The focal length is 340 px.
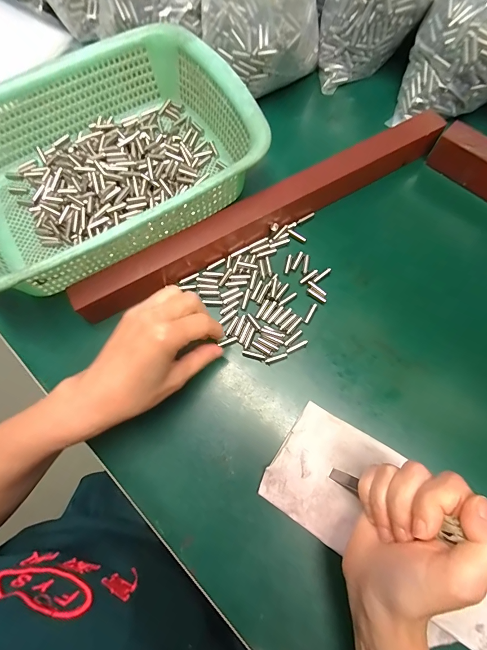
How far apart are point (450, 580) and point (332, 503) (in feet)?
0.353

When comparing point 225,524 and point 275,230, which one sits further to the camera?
point 275,230

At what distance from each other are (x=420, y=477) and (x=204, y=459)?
0.164 m

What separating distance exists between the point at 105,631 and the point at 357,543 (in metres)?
0.156

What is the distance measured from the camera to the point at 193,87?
1.210 ft

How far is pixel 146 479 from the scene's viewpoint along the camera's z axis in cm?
28.5

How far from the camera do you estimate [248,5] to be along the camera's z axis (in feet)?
1.101

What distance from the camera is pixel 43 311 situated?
33.7cm

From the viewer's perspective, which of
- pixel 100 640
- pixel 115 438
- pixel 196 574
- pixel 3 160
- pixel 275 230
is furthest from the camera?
pixel 3 160

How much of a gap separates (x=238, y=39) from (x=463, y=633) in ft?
1.760

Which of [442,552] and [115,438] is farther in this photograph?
[115,438]

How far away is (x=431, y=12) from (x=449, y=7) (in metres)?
0.027

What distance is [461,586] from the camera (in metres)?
0.169

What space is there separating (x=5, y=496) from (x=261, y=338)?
0.236 metres

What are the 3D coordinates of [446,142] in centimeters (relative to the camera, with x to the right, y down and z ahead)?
(20.0, -18.0, 33.6)

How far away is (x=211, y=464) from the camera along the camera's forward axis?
0.287 meters

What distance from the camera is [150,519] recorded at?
0.275 meters

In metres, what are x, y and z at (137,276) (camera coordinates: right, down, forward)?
(-0.095, -0.043, 0.305)

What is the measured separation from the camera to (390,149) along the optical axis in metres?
0.329

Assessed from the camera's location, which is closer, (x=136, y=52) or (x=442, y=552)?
(x=442, y=552)

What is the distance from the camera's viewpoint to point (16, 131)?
359mm

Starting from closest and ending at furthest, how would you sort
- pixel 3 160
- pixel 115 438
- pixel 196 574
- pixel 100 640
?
pixel 100 640 < pixel 196 574 < pixel 115 438 < pixel 3 160

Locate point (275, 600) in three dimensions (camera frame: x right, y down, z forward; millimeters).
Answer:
(24, 205, 254)
